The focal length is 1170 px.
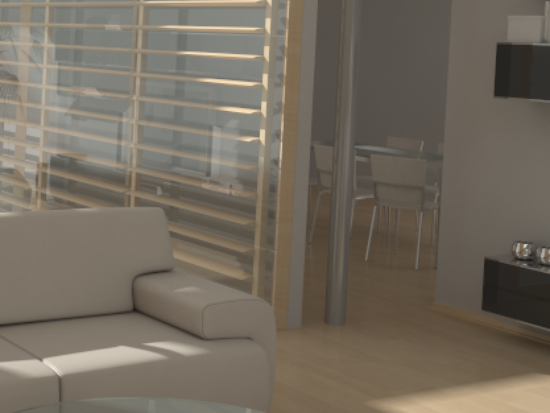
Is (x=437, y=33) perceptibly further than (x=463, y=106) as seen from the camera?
Yes

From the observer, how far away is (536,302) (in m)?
6.43

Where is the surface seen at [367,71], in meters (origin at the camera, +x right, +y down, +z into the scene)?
(1.06, -1.55, 13.49)

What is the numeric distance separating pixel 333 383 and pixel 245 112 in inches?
60.7

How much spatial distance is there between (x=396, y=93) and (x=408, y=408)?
8.10 meters

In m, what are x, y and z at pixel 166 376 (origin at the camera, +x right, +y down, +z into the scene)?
(-0.40, 0.61, 4.32)

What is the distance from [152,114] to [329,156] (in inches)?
142

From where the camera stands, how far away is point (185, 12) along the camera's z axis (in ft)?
19.6

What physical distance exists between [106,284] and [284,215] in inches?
73.9

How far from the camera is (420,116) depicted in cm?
1285

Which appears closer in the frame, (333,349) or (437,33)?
(333,349)

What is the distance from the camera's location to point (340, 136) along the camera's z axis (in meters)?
6.70

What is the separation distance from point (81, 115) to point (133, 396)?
191cm

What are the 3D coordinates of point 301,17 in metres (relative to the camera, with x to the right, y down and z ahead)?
(0.15, -1.05, 6.45)

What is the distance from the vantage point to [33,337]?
4.47m

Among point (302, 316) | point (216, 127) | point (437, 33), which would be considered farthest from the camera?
point (437, 33)

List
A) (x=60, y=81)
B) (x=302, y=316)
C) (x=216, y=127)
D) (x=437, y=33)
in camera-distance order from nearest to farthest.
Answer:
(x=60, y=81)
(x=216, y=127)
(x=302, y=316)
(x=437, y=33)

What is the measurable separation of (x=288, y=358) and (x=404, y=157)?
12.1ft

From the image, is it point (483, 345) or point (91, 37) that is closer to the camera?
point (91, 37)

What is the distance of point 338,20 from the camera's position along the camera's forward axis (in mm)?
13851

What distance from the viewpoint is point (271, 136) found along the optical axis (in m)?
6.44

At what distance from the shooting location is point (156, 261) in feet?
16.5

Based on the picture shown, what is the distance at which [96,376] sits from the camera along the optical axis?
13.6ft
